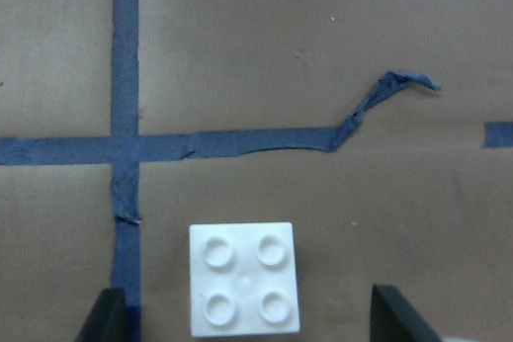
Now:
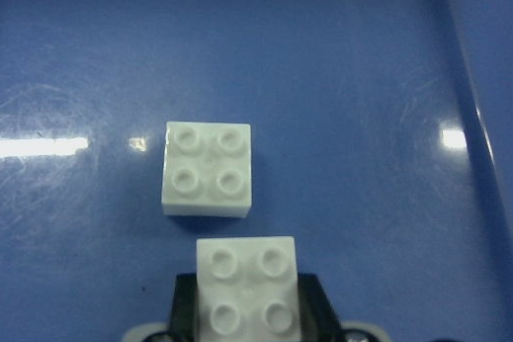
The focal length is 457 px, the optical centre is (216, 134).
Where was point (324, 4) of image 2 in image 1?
out of view
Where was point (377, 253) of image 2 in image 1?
out of view
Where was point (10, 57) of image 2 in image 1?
out of view
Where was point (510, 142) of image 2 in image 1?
out of view
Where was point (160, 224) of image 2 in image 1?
out of view
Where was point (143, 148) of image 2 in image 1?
out of view
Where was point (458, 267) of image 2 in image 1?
out of view
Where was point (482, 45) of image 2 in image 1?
out of view
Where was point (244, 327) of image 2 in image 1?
moved
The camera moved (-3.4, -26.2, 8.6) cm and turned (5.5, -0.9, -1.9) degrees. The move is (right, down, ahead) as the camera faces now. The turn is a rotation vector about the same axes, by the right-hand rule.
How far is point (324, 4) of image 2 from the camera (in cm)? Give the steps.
In image 1: out of view, so can't triangulate
Estimated depth ≈ 22.0 cm
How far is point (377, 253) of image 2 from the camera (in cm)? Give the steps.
In image 1: out of view, so can't triangulate
Estimated depth ≈ 17.6 cm
